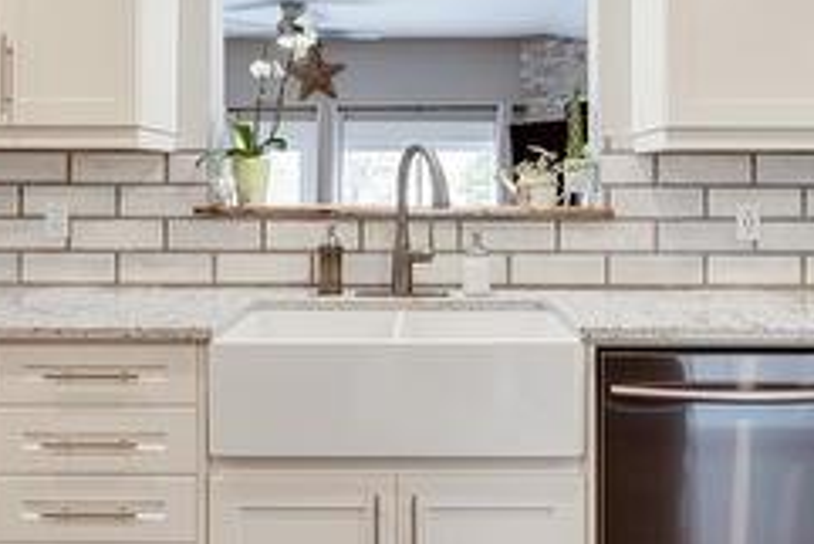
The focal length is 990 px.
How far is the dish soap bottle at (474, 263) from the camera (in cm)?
275.4
